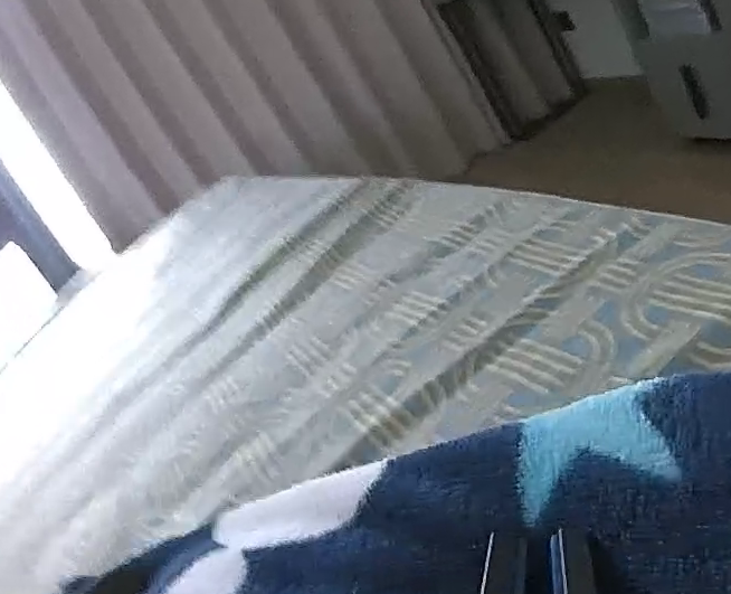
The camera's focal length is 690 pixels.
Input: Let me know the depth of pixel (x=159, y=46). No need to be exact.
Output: 2.05 m
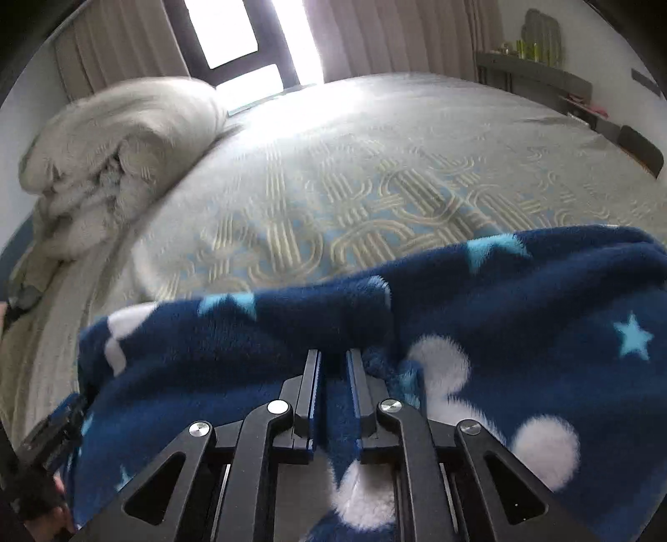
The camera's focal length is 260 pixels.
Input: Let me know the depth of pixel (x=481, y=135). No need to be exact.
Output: 0.31 m
